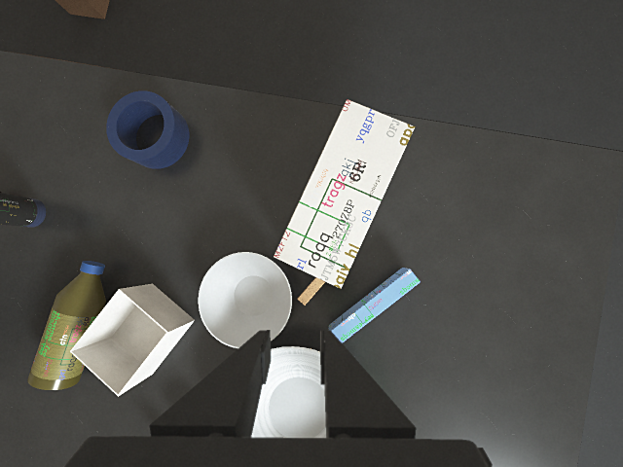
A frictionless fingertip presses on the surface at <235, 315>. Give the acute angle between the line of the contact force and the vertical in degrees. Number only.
44

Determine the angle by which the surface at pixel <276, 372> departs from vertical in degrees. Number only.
53

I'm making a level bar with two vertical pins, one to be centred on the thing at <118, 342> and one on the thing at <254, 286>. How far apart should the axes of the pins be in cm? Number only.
17.4

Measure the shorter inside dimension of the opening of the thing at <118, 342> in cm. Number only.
8.8

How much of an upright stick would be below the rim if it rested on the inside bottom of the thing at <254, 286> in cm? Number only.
4.6

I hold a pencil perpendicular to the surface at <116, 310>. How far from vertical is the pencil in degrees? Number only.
90

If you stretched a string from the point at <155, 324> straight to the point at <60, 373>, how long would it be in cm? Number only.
13.4

